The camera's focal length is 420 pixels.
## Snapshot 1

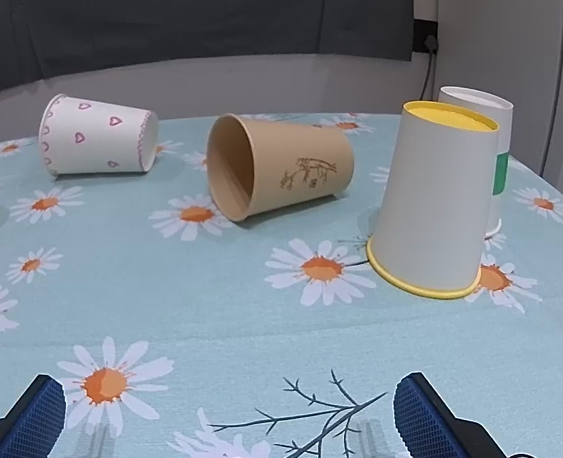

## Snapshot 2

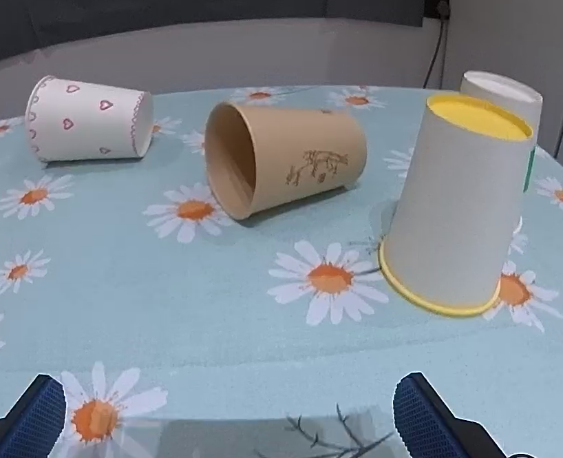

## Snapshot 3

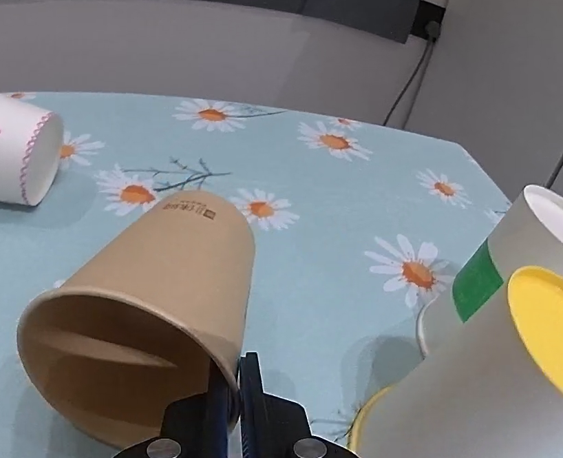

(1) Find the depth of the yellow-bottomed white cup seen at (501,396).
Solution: The camera is 95 millimeters from the yellow-bottomed white cup seen at (501,396).
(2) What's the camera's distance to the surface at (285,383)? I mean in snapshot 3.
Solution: 168 millimeters, roughly.
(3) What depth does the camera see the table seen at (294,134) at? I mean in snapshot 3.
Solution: Roughly 353 millimeters.
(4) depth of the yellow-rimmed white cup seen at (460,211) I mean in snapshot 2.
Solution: It's 177 millimeters away.
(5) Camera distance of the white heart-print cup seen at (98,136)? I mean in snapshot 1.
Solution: The camera is 316 millimeters from the white heart-print cup seen at (98,136).
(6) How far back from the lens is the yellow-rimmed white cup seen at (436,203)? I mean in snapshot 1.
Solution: Looks like 203 millimeters.
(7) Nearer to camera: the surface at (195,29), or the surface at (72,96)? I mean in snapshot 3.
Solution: It's the surface at (72,96).
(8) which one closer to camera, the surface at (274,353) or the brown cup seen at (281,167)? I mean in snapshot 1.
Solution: Going with the surface at (274,353).
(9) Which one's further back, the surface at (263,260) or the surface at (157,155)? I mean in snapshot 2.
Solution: It's the surface at (157,155).
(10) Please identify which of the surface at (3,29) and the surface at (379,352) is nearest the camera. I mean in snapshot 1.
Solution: the surface at (379,352)
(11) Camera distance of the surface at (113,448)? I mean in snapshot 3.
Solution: Approximately 126 millimeters.
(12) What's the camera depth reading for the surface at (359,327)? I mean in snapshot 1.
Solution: Close to 199 millimeters.
